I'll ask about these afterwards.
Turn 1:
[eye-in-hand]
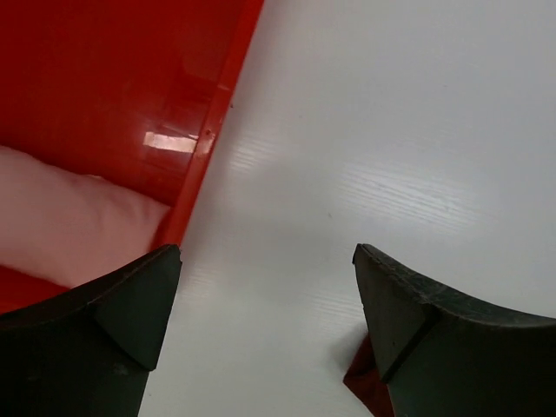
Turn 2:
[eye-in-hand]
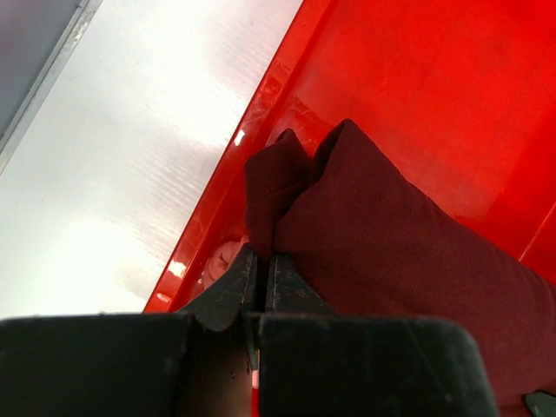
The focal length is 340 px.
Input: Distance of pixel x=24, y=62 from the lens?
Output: ~218 mm
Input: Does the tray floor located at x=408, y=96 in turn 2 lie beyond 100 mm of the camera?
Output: yep
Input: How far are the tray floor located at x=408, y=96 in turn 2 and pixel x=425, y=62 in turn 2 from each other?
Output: ~28 mm
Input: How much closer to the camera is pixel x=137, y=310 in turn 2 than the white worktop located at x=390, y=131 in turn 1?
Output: 67 mm
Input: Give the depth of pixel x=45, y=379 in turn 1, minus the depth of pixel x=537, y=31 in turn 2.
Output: -201 mm
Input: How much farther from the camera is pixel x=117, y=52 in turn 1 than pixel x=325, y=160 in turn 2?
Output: 172 mm
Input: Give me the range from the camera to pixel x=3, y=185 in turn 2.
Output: ~244 mm
